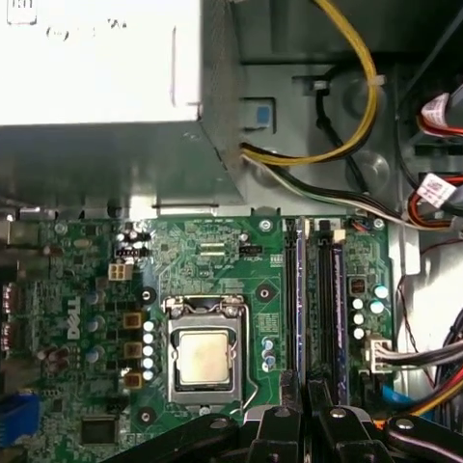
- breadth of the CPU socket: 0.048m.
